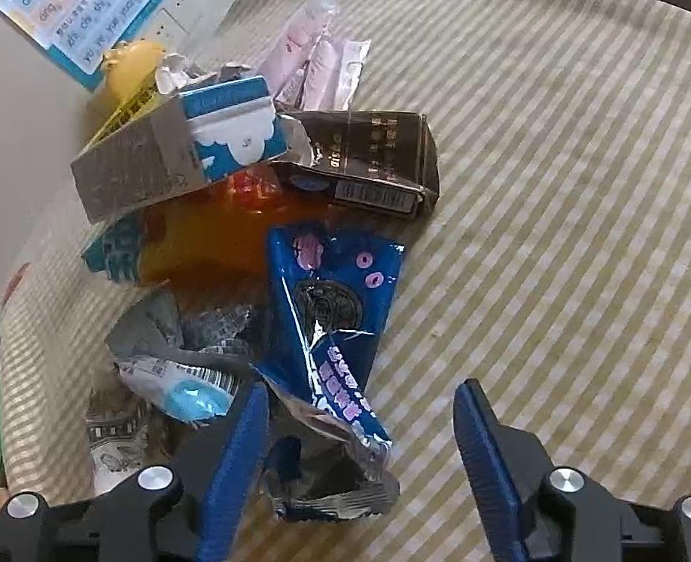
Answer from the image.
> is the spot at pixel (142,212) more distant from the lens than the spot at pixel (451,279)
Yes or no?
yes
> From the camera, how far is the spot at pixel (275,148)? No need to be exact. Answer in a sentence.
The spot at pixel (275,148) has a depth from the camera of 190 mm.
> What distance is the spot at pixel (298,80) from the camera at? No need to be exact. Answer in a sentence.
The spot at pixel (298,80) has a depth from the camera of 235 mm.
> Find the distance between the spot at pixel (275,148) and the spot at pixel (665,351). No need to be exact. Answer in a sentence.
The estimated distance from the spot at pixel (665,351) to the spot at pixel (275,148) is 175 mm.
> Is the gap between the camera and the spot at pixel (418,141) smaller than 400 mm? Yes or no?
yes
